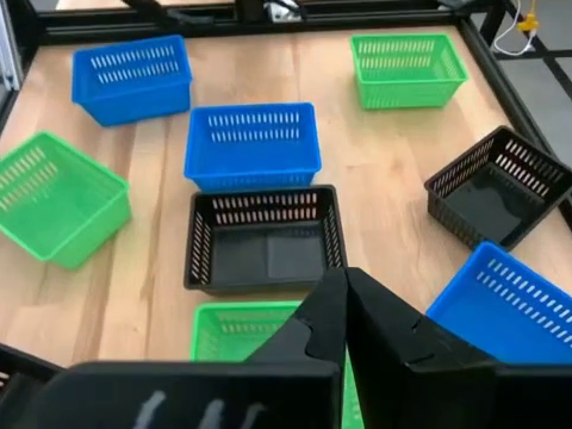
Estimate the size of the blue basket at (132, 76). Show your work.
True size ≈ 15.9 cm
Opposite edges: (73, 91), (189, 73)
Size in the image = sqrt((189 - 73)^2 + (91 - 73)^2) = 117 px
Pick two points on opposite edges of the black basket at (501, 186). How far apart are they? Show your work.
True size ≈ 11.6 cm
Opposite edges: (464, 153), (534, 225)
Size in the image = sqrt((534 - 464)^2 + (225 - 153)^2) = 100 px
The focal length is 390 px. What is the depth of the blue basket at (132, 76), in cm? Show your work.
Distance from the camera = focal length * true size / size in the image = 390 * 15.9 / 117 = 53.0 cm
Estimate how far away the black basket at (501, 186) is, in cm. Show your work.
Distance from the camera = focal length * true size / size in the image = 390 * 11.6 / 100 = 45.2 cm
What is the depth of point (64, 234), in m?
0.438
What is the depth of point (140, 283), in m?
0.407
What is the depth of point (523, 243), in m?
0.437
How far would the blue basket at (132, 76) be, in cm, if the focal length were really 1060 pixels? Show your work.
Distance from the camera = focal length * true size / size in the image = 1060 * 15.9 / 117 = 144.1 cm
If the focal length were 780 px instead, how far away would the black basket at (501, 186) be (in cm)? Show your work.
Distance from the camera = focal length * true size / size in the image = 780 * 11.6 / 100 = 90.5 cm
